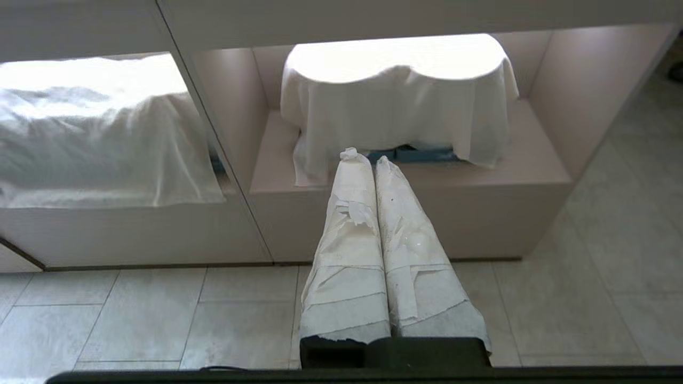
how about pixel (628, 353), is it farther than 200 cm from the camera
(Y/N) N
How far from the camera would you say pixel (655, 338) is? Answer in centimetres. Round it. approx. 101 cm
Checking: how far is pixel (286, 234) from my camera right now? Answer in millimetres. approx. 1055 mm
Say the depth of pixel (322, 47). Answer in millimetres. approx. 832 mm
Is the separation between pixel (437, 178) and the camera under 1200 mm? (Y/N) Y
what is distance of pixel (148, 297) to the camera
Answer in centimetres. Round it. approx. 118 cm
